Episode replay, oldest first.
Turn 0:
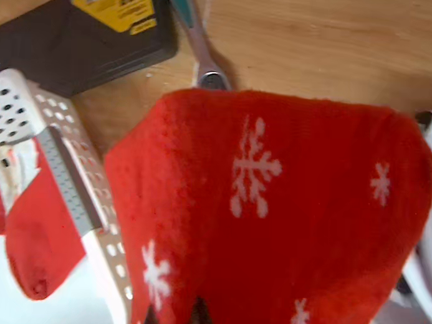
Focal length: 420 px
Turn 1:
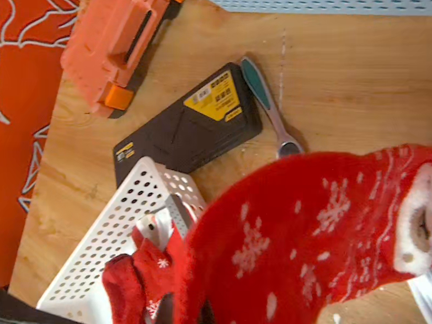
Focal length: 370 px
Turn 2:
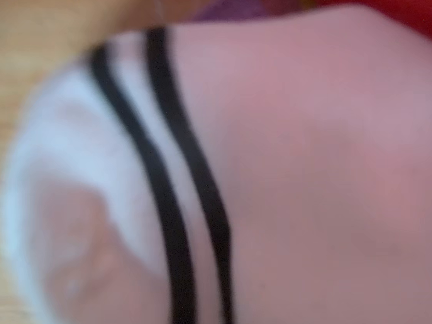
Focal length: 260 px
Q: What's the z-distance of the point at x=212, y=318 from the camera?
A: 0.068 m
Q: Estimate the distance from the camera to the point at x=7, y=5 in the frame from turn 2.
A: 0.084 m
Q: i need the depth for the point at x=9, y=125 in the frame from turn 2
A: 0.093 m
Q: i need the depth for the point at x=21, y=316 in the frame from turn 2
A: 0.113 m
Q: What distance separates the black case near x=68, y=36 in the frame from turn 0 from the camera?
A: 0.371 m
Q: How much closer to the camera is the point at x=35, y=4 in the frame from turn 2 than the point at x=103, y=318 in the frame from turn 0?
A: 0.291 m
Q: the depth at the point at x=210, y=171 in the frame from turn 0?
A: 0.089 m
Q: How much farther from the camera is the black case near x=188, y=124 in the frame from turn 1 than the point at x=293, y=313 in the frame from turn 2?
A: 0.416 m
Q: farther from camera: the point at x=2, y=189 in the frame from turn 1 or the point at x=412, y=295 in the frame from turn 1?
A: the point at x=2, y=189 in the frame from turn 1
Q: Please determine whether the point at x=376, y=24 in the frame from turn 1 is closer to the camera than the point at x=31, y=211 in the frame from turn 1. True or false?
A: true
